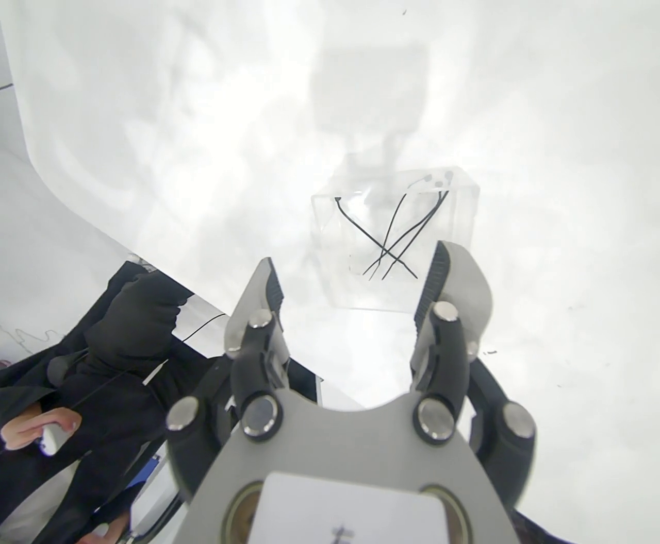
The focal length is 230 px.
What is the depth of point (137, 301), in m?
0.626
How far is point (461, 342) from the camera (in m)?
0.072
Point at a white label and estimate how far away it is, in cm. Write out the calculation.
Position in the image: (299, 509)
Edge pixels: (257, 508), (443, 508)
Size in the image = 443 - 257 = 186 px
Real size: about 3.4 cm
Distance = focal length * real size / size in the image = 230 * 3.4 / 186 = 4.2 cm
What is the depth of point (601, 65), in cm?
11.0
